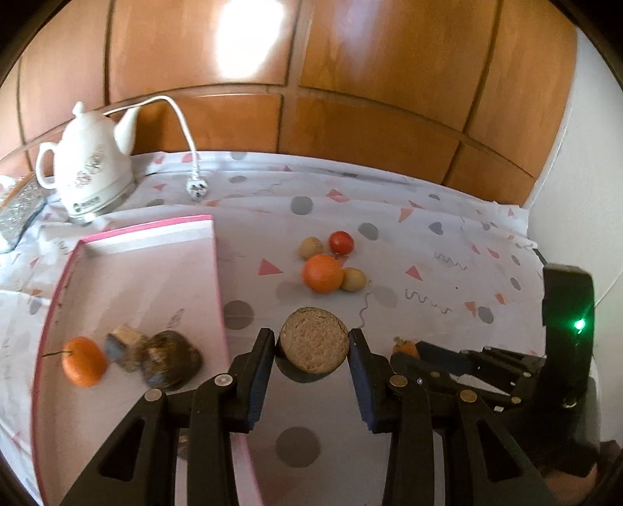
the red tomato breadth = 29mm
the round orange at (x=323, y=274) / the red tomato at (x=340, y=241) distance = 71mm
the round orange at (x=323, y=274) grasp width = 36mm
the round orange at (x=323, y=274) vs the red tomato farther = the red tomato
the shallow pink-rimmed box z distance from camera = 205mm
